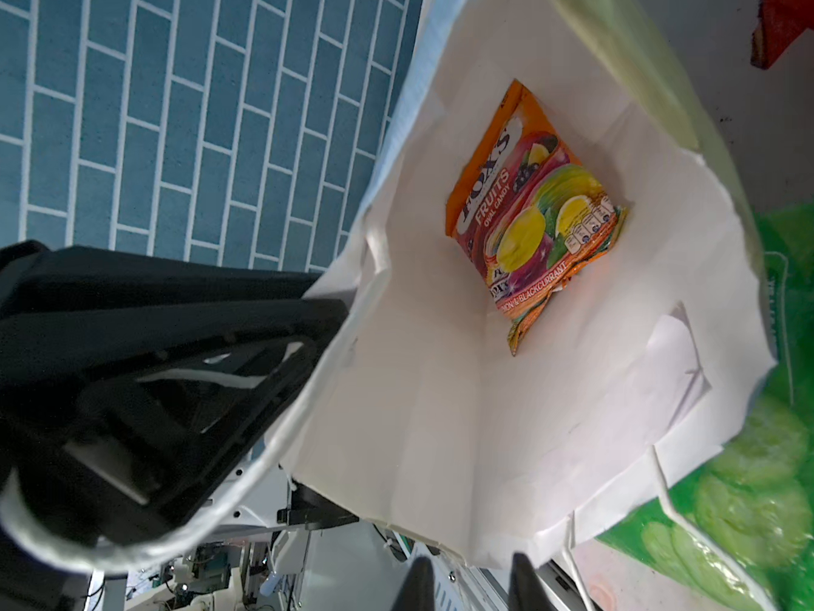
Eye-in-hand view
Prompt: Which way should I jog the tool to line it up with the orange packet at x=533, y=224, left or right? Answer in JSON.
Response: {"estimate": "right"}

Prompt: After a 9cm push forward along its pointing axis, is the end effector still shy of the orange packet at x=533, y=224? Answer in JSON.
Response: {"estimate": true}

